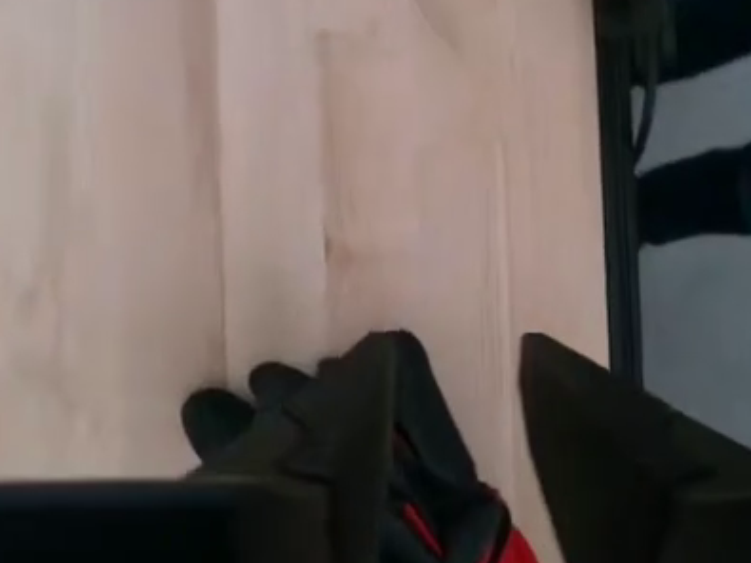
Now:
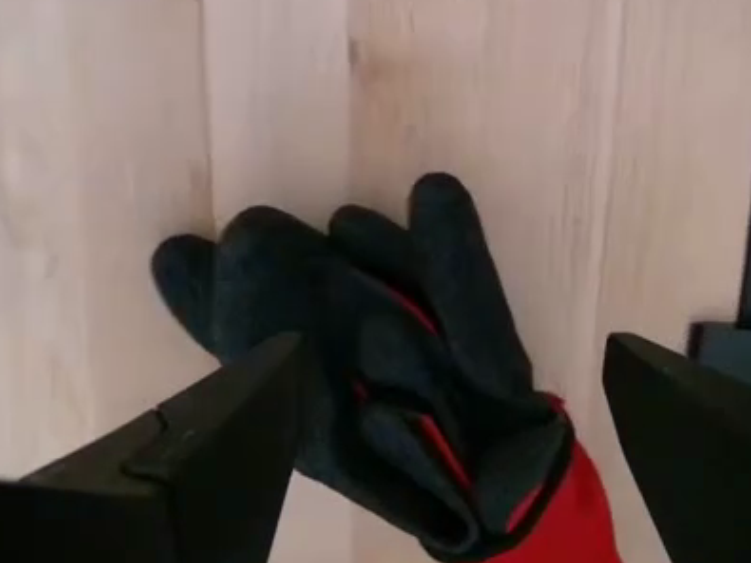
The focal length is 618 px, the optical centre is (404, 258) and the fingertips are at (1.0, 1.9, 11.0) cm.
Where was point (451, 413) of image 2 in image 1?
[423, 503]
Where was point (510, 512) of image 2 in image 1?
out of view
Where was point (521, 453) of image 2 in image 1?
[475, 525]
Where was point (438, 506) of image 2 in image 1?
out of view
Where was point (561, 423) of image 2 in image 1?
[499, 504]
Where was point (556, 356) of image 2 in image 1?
[488, 454]
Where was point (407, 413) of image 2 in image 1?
[396, 504]
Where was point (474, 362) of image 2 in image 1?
[436, 461]
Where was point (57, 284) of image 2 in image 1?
[100, 439]
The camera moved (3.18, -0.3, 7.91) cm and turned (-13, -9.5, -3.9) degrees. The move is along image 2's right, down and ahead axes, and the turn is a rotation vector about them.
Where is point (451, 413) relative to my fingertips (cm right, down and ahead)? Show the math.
Match in image 1: (423, 503)
Lens distortion: small
Corrected for the turn = (423, 503) rotated by (13, 9.5, 3.9) degrees = (512, 358)
Shift in x = 512 - 451 = 61 px
Pixels from centre = 512 - 404 = 108 px
Depth = (focal length * move right - pixels from centre * move ahead) / shift = (618 * 3.18 - 108 * 7.91) / 61 = (1965.24 - 854.28) / 61 = 1110.96 / 61 = 18.2 cm
Right of the camera = (x - centre x) * depth / focal length = (451 - 404) * 18.2 / 618 = 1.4 cm
Down from the camera = (y - centre y) * depth / focal length = (413 - 258) * 18.2 / 618 = 4.6 cm
Offset = (right, down, depth) - fingertips = (1.4, 4.6, 18.2) - (1.0, 1.9, 11.0) = (0.4, 2.7, 7.2) cm
Is that point where the fingertips would close? no
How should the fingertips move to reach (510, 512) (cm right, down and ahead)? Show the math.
Match in image 1: out of view, so can't triangulate
Estimated depth ≈ 17.4 cm
Right of the camera = (x - centre x) * depth / focal length = (510 - 404) * 17.4 / 618 = 3.0 cm
Down from the camera = (y - centre y) * depth / focal length = (512 - 258) * 17.4 / 618 = 7.2 cm
Offset = (right, down, depth) - fingertips = (3.0, 7.2, 17.4) - (1.0, 1.9, 11.0) = (2.0, 5.3, 6.4) cm
Is that point where the fingertips would close? no
